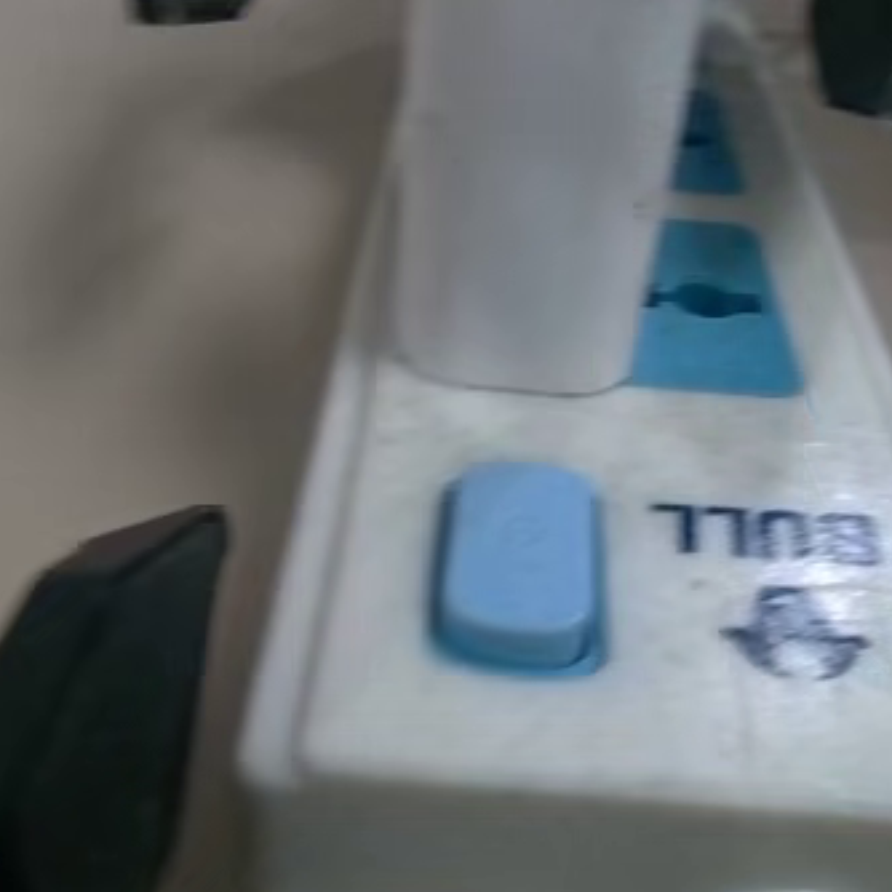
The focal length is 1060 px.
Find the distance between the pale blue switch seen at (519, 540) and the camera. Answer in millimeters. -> ~85 millimeters
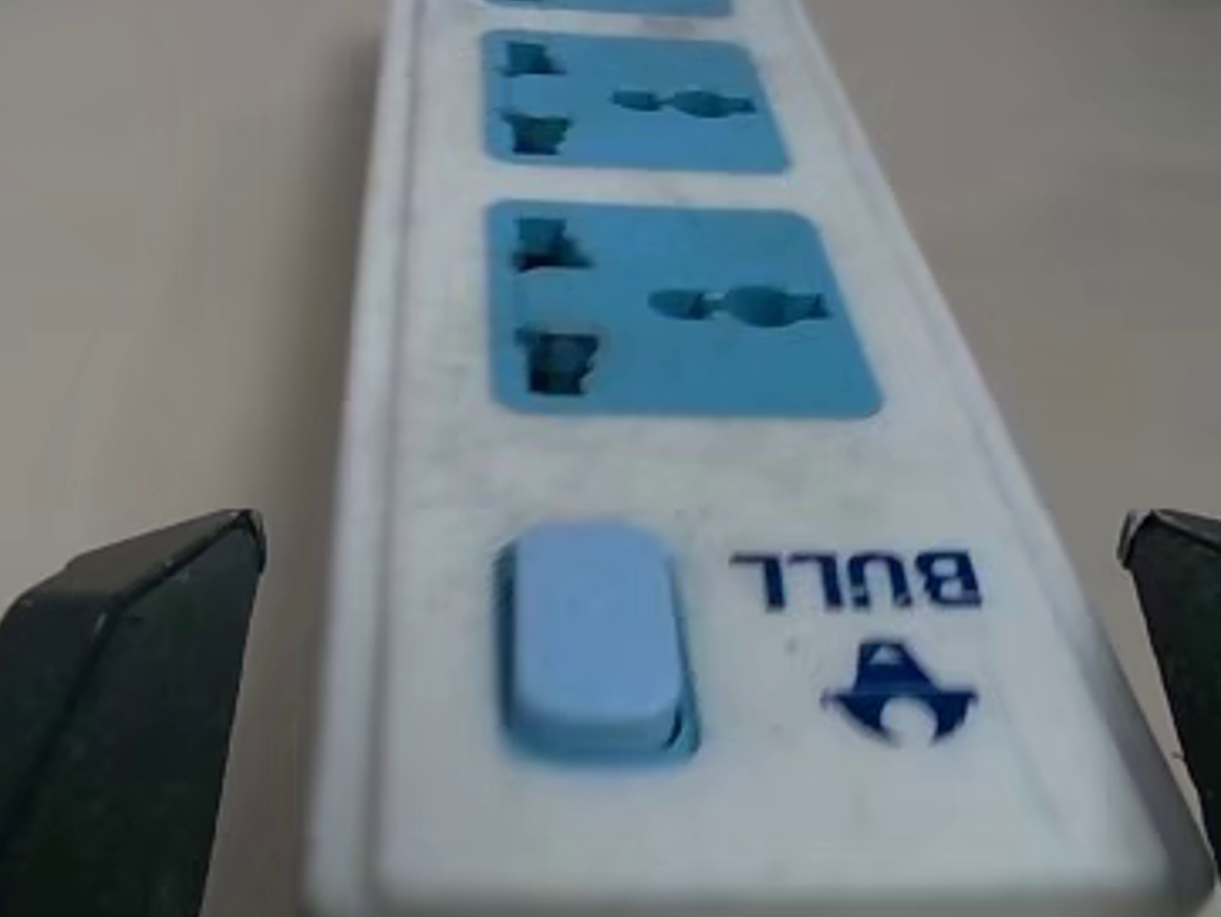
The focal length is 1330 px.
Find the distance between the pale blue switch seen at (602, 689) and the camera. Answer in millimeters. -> ~84 millimeters
